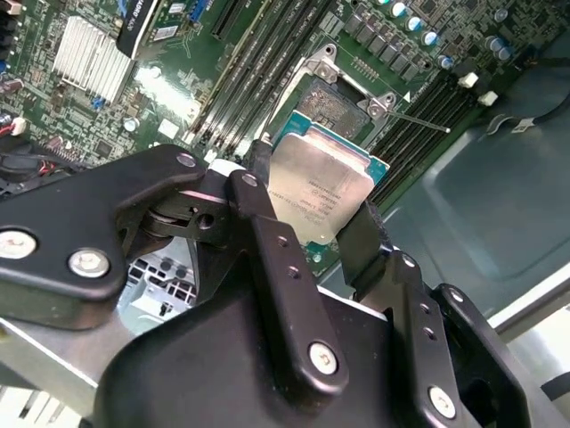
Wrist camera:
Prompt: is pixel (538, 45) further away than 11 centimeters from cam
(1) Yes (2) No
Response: (1)

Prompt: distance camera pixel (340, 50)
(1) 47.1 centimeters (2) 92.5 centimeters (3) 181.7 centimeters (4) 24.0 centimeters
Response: (4)

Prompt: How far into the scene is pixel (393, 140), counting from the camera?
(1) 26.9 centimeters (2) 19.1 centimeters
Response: (1)

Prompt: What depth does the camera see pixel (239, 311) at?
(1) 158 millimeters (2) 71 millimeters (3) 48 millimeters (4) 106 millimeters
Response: (2)

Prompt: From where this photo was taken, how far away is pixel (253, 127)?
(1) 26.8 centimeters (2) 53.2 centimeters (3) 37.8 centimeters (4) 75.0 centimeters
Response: (1)

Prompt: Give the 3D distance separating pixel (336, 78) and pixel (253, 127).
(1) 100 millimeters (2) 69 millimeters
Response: (2)

